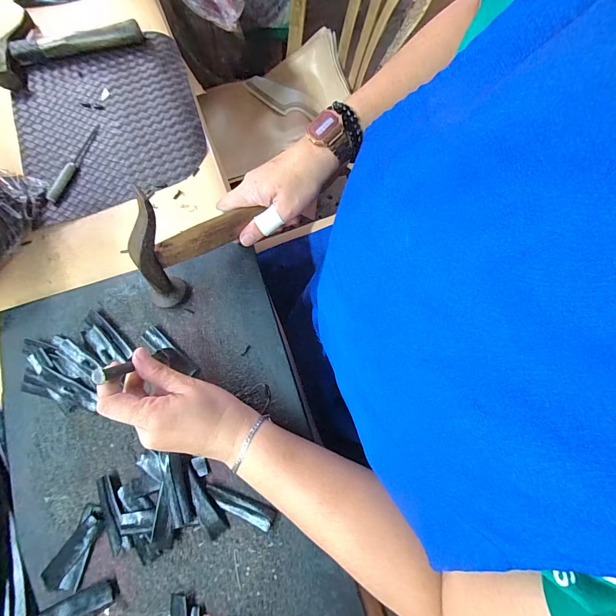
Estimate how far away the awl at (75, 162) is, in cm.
43.2
